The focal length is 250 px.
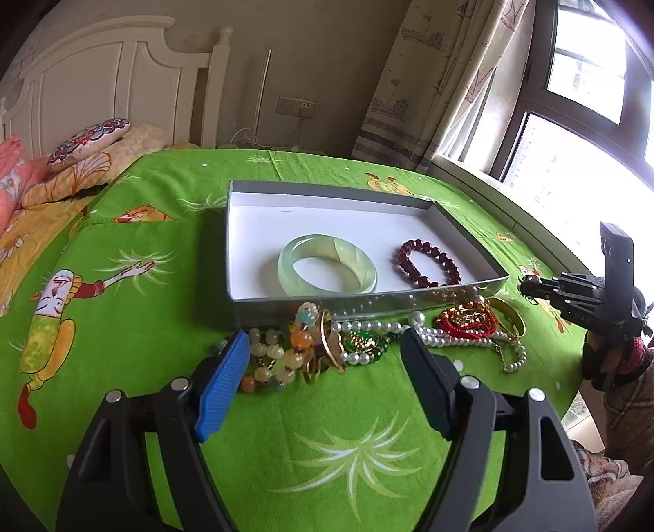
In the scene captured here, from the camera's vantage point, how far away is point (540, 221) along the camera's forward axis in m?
0.46

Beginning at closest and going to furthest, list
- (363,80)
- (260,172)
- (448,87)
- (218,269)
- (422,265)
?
(218,269) < (422,265) < (260,172) < (448,87) < (363,80)

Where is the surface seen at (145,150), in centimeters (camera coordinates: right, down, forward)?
(-63.9, -41.9, 65.0)

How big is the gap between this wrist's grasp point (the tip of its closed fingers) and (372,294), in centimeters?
5.2

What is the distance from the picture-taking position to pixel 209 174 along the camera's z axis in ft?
1.07

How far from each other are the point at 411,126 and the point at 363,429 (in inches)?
39.46

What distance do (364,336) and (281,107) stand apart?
1.14 meters

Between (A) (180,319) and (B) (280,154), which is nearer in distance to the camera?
(A) (180,319)

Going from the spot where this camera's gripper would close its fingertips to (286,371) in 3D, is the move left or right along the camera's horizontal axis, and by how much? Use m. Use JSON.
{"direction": "left", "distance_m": 0.020}

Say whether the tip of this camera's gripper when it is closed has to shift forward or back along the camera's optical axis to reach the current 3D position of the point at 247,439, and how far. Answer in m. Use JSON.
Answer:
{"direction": "back", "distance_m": 0.027}

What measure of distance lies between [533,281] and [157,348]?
0.37 metres

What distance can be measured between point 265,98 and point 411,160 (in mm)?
699

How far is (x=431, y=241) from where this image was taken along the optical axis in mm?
311

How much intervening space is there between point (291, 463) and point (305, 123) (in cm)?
124.5

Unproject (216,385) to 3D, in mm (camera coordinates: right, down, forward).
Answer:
(-36, 38, 71)

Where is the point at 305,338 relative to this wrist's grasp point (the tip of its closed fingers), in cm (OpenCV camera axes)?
(-1.0, -0.2, -1.3)

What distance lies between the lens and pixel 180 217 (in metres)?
0.23

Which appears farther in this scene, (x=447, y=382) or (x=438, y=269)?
(x=438, y=269)

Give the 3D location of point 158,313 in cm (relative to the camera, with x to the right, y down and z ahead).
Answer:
(-11.5, 3.0, 14.4)

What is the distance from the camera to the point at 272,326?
158 millimetres

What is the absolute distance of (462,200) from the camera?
0.55 m

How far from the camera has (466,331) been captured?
18.9 cm

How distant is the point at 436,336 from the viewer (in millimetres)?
182

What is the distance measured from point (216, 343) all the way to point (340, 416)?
8.7 centimetres

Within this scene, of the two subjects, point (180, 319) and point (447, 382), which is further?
point (180, 319)

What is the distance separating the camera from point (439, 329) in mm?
187

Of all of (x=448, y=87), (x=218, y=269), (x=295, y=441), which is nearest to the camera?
(x=295, y=441)
